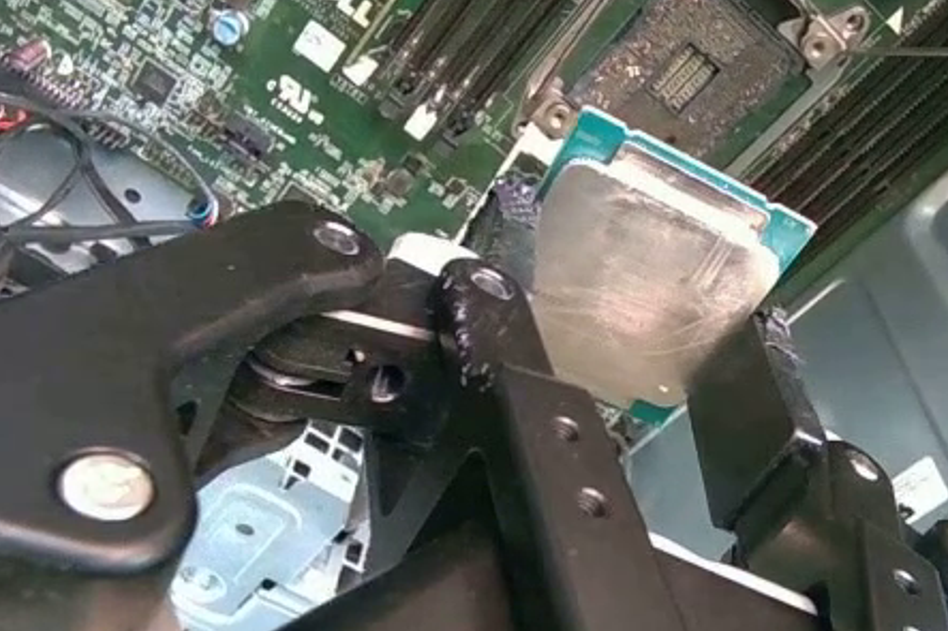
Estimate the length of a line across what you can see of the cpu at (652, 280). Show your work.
Physical size ≈ 3.9 cm
Opposite edges: (538, 218), (733, 325)
Size in pixels = √((733 − 538)² + (325 − 218)²) = 222 px
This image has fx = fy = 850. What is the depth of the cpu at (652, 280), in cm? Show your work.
Distance = focal length × physical size / size in pixels = 850 × 3.9 / 222 = 14.9 cm
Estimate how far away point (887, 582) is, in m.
0.091
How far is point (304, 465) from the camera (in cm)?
27.0
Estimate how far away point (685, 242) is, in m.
0.141
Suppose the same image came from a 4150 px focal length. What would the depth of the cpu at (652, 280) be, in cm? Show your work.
Distance = focal length × physical size / size in pixels = 4150 × 3.9 / 222 = 72.9 cm
